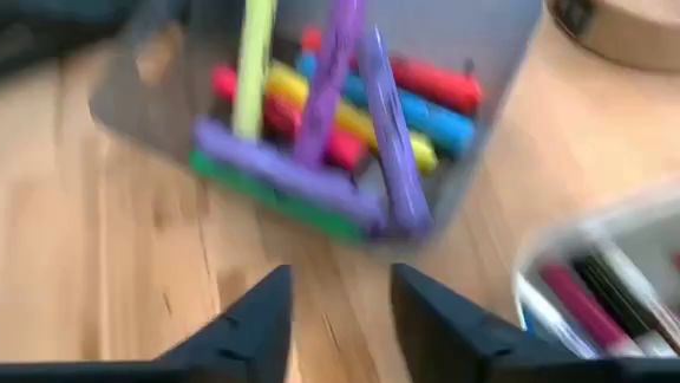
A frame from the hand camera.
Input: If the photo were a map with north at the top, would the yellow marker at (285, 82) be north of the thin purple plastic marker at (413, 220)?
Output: yes
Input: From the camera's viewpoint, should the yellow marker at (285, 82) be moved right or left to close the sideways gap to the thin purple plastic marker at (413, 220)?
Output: right
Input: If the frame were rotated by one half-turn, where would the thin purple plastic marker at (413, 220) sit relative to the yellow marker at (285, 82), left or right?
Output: left
